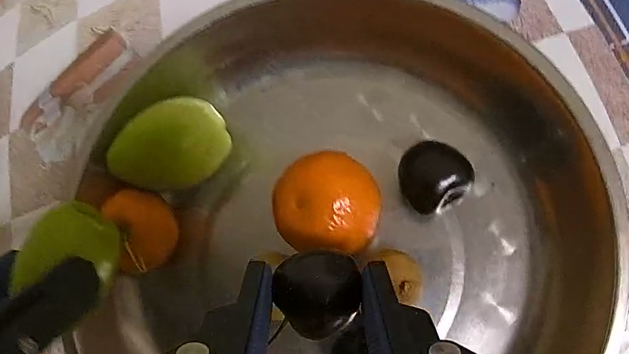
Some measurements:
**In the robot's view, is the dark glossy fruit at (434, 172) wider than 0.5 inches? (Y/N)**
Y.

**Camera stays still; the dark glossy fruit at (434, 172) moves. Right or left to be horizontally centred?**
Left.

